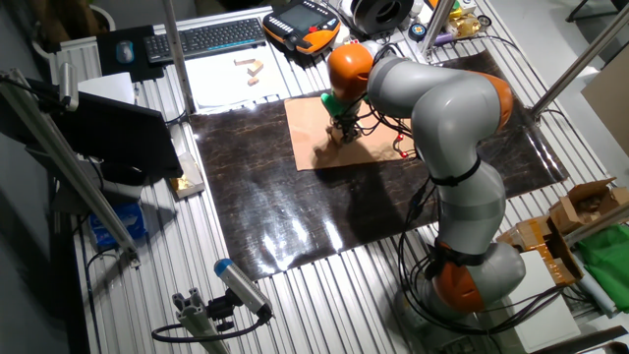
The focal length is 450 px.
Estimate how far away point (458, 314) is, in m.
0.963
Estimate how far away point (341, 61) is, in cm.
112.6
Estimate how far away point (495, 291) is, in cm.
94.6
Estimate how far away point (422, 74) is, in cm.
96.5
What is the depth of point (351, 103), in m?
1.267
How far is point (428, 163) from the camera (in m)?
0.893
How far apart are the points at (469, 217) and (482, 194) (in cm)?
5.7
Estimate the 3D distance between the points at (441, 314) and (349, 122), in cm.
64.8
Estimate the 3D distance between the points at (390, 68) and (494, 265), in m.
0.488
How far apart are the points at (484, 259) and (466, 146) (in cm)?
25.5
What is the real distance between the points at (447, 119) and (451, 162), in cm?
8.7
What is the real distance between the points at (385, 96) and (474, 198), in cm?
29.4
